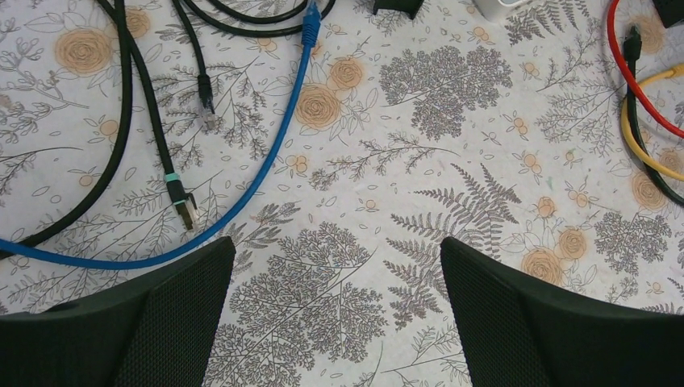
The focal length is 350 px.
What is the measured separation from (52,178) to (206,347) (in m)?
0.21

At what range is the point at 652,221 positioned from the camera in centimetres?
32.4

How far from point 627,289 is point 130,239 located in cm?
41.3

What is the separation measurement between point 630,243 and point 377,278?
0.24 meters

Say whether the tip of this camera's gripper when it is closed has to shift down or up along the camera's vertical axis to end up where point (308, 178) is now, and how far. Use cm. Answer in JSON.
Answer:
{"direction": "up", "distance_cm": 3.3}

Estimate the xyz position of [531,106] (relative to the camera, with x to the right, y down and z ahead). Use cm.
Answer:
(17.7, -8.6, 32.4)

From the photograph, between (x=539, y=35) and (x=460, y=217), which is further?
(x=539, y=35)

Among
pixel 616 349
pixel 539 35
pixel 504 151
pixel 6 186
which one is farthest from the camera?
pixel 539 35

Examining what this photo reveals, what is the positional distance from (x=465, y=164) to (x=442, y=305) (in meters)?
0.12

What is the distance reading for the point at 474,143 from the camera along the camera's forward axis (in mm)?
306

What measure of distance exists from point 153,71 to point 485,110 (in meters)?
0.28

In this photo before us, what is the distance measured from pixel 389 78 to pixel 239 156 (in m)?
0.14

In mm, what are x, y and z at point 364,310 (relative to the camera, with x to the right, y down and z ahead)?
(16, 86, 263)

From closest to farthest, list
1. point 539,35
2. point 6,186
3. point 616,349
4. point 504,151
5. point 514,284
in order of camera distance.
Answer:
point 616,349 < point 514,284 < point 6,186 < point 504,151 < point 539,35

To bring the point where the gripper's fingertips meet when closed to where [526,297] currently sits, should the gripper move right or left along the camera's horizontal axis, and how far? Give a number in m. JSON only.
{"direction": "right", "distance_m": 0.046}

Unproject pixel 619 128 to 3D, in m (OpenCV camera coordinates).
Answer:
(0.272, -0.068, 0.337)

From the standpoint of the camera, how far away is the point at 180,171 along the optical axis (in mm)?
259

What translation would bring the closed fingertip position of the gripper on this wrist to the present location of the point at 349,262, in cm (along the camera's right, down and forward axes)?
(0.7, 3.2, 11.9)

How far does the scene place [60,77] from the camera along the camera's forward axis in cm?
25.7

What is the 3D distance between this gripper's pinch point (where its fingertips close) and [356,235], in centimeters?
12.5

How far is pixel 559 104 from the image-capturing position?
0.33m

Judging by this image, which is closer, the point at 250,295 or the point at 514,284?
the point at 514,284

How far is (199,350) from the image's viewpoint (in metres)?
0.11

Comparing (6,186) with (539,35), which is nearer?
(6,186)

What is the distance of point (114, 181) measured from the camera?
9.85 inches

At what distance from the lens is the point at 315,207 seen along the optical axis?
0.27 metres

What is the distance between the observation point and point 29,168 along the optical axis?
9.53 inches
